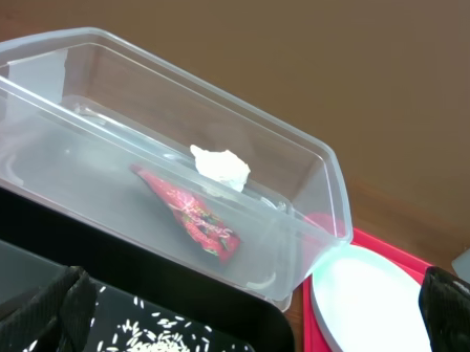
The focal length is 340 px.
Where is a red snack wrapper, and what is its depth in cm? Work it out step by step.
Pixel: (216, 237)
Endpoints: (148, 171), (232, 254)
Size in pixels = √((232 − 148)² + (254 − 171)²) = 118 px
Actual size ≈ 9.8 cm
Depth = focal length × actual size / size in pixels = 340 × 9.8 / 118 = 28.2 cm
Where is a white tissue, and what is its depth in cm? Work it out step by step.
Pixel: (220, 167)
Endpoints: (191, 151), (246, 177)
Size in pixels = √((246 − 191)² + (177 − 151)²) = 61 px
Actual size ≈ 6.8 cm
Depth = focal length × actual size / size in pixels = 340 × 6.8 / 61 = 37.9 cm
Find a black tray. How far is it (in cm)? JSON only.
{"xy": [22, 240], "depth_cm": 24.5}
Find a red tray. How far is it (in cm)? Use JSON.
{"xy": [363, 238], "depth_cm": 46.7}
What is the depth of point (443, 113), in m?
0.593
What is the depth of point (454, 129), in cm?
60.5
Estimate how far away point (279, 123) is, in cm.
40.8
